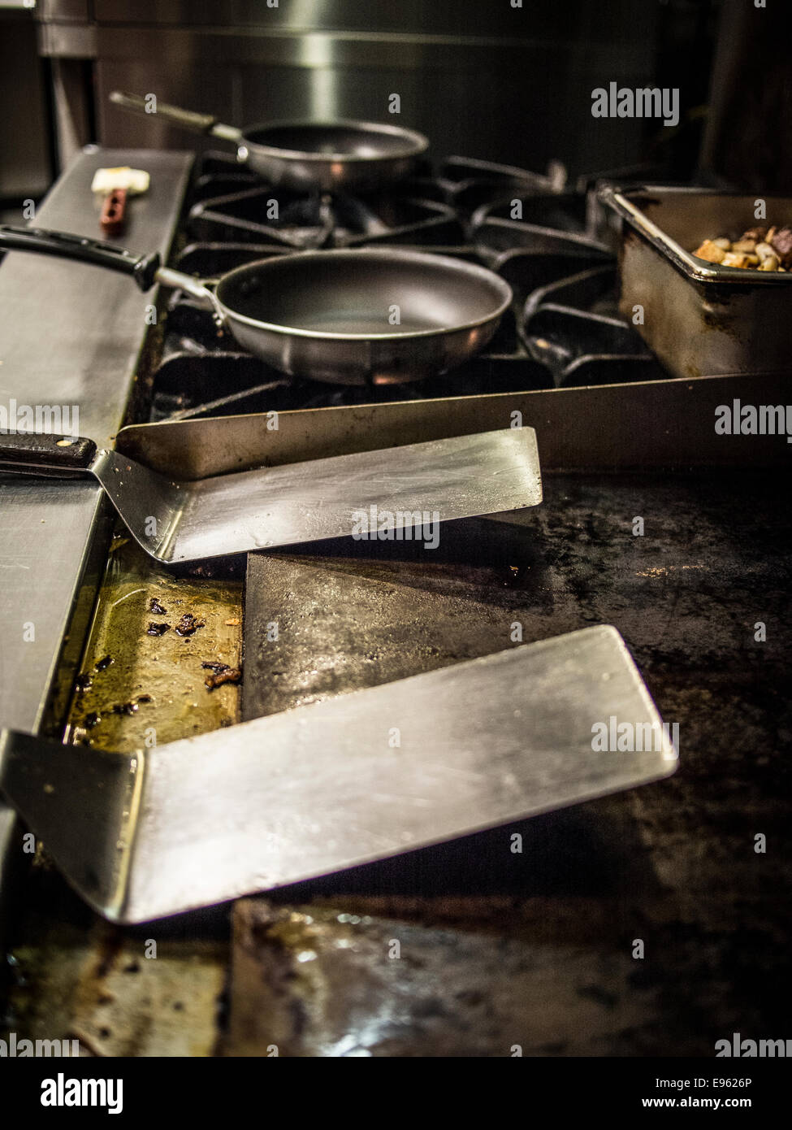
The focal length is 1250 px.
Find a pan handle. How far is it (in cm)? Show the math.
Location: (175, 115)
Endpoints: (110, 95), (240, 136)
Apparent size = sqrt((240 - 110)^2 + (136 - 95)^2) = 136 px
True size: about 16.9 cm
Distance = focal length * true size / apparent size = 1250 * 16.9 / 136 = 155.3 cm
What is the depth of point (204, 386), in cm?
115.3
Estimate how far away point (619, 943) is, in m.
0.743
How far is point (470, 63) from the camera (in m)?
1.873
